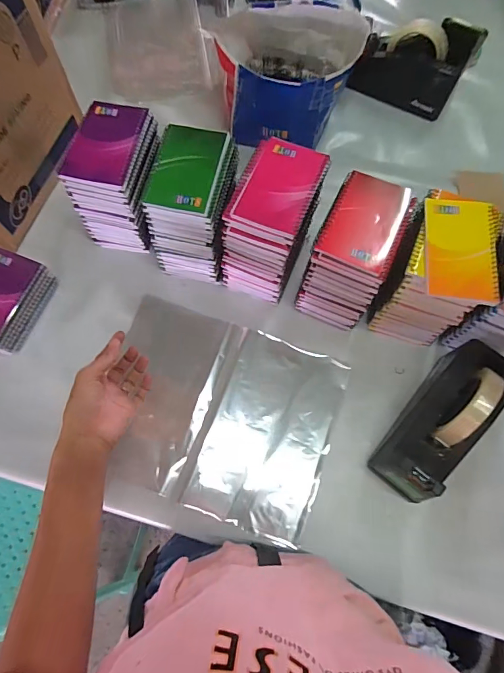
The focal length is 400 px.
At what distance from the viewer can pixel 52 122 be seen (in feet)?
1.928

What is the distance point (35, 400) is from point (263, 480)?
35.0cm

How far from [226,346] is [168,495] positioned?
215mm

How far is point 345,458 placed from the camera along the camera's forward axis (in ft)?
1.736

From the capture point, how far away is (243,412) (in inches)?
21.47

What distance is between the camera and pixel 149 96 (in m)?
0.678

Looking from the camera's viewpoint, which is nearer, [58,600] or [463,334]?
[58,600]

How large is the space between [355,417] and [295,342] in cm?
13.4

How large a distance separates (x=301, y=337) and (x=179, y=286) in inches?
7.94

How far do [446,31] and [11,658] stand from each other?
0.930 metres

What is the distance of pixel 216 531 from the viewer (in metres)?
0.494

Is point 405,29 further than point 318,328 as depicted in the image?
Yes

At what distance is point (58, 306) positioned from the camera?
59.2 centimetres

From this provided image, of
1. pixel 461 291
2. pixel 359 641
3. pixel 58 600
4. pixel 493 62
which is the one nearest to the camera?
pixel 359 641

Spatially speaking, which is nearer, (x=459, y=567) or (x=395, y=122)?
(x=459, y=567)

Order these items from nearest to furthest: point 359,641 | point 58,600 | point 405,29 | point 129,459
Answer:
point 359,641
point 58,600
point 129,459
point 405,29

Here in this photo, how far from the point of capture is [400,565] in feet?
1.599

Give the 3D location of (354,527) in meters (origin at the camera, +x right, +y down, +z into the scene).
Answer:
(0.131, 0.243, 0.504)

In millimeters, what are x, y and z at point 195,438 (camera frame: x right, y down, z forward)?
(-77, 138, 538)

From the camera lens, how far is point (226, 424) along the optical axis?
53.9 cm

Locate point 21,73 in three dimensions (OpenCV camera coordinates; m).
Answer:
(-0.299, -0.341, 0.513)

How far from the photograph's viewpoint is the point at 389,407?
55.2cm

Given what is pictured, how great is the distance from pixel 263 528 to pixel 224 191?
17.07 inches
